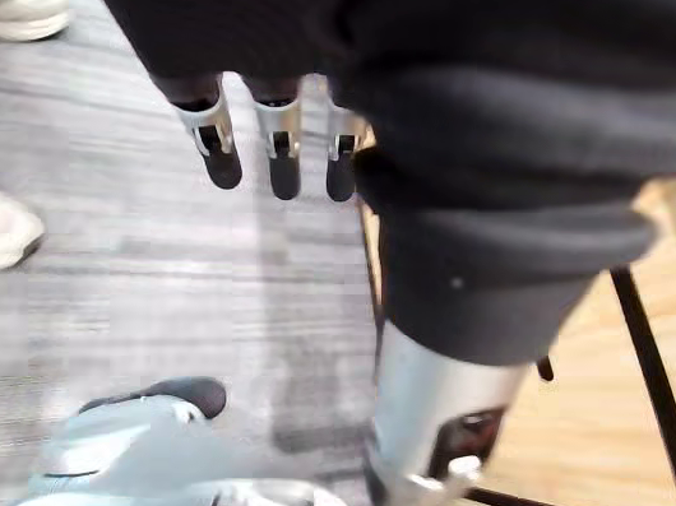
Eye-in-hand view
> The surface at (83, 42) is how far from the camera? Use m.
0.777 meters
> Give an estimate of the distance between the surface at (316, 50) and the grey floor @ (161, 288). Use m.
0.668 meters
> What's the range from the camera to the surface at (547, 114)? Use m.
0.052 meters
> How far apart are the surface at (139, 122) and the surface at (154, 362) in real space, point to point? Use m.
0.471 meters
